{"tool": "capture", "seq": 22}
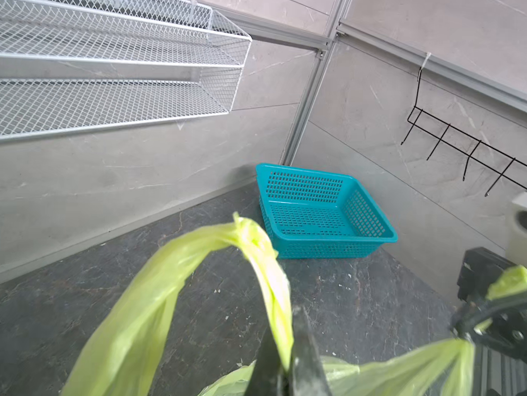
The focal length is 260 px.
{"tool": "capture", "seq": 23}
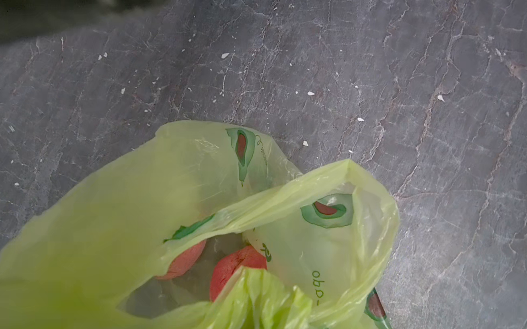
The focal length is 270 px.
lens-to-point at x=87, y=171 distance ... 30 cm
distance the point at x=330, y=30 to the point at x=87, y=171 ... 30 cm
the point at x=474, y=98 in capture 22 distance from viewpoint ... 56 cm
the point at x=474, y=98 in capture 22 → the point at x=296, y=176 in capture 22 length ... 48 cm
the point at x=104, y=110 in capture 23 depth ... 32 cm
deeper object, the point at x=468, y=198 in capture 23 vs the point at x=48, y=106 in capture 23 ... the point at x=48, y=106 in capture 23
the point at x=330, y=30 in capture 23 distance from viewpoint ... 29 cm
